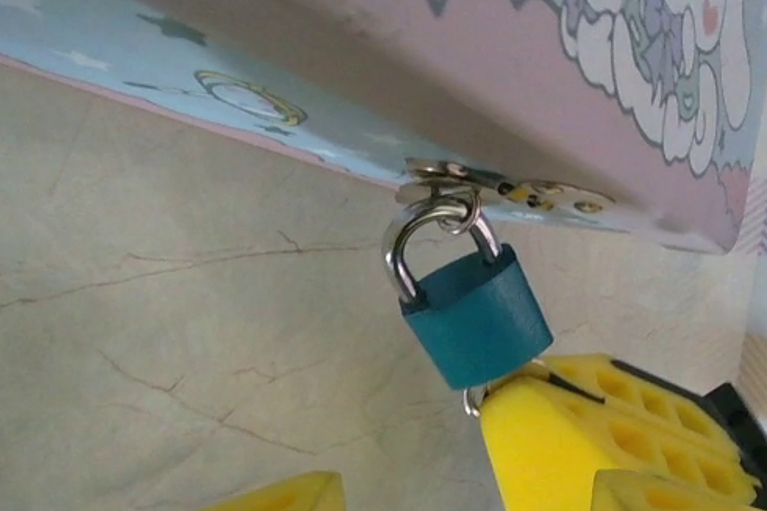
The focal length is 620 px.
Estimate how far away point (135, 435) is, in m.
0.112
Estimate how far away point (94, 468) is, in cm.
10.7
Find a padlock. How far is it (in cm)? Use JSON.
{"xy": [474, 314], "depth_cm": 11.7}
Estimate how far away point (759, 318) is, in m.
0.672
